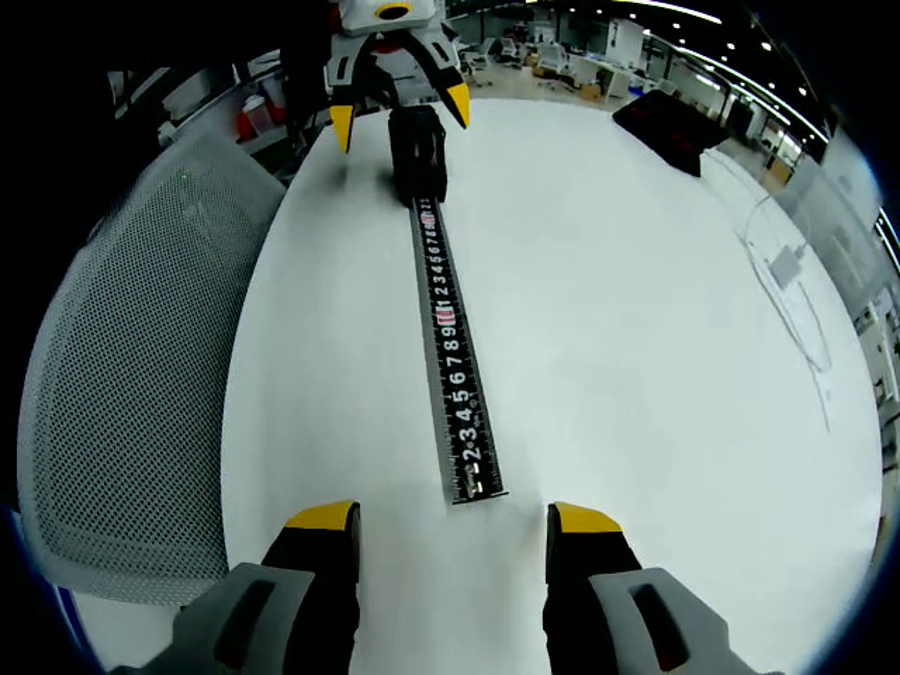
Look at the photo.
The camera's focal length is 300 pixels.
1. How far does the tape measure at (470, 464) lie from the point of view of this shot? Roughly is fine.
142 millimeters
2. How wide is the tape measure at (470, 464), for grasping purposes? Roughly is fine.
27 millimeters
